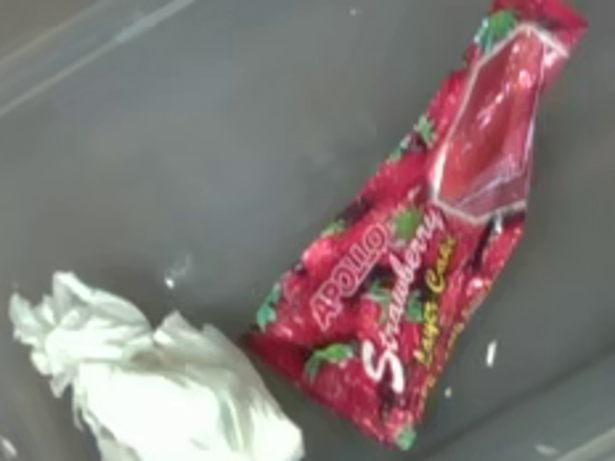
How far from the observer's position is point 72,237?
0.896 ft

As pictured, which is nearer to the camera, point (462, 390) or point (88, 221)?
point (462, 390)

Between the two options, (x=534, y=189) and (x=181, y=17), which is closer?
(x=534, y=189)

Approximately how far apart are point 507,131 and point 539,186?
23mm

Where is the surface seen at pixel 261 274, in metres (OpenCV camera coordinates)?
(-0.014, 0.013, 0.264)

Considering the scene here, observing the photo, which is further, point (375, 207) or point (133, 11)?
point (133, 11)

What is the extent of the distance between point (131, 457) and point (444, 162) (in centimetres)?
11.6

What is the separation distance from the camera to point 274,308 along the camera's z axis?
253 mm

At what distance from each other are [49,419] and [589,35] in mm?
203

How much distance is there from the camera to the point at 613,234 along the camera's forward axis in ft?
0.831

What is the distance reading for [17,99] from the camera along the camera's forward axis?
11.13 inches

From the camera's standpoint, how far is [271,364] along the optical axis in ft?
0.828

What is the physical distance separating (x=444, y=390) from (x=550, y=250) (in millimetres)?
51

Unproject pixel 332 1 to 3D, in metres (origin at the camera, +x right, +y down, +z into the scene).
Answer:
(0.008, -0.075, 0.274)

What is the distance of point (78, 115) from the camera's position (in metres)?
0.279

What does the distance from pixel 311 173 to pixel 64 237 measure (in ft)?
0.267

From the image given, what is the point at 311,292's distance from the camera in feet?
0.818

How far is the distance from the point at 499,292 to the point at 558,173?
40 mm

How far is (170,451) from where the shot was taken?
8.61 inches

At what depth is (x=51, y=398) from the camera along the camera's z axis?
26.4 cm

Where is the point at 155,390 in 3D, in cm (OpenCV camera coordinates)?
(-3.8, 4.0, 21.8)
